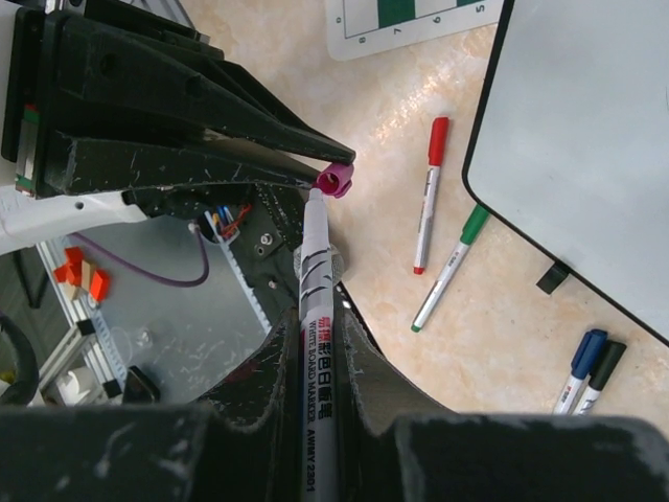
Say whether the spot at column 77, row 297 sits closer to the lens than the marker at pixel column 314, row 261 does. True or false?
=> False.
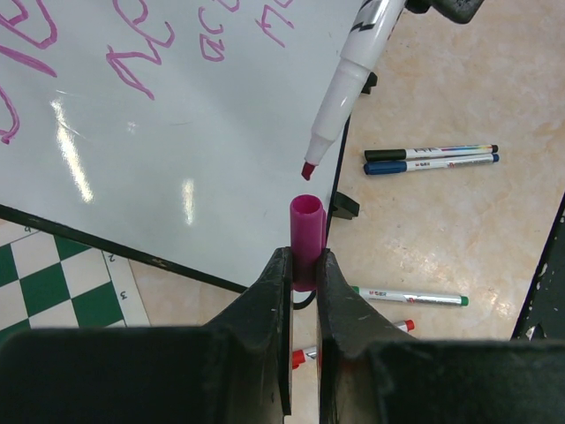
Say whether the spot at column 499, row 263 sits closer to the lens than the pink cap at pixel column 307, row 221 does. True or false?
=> False.
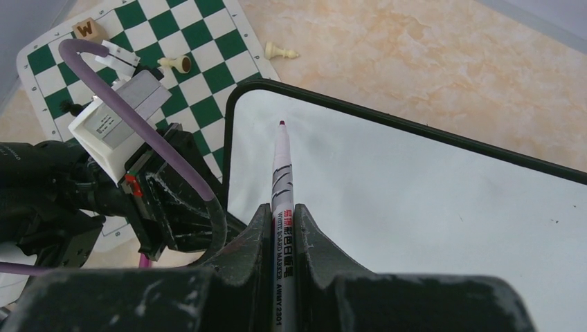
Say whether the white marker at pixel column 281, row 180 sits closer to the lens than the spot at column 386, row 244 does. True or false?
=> True.
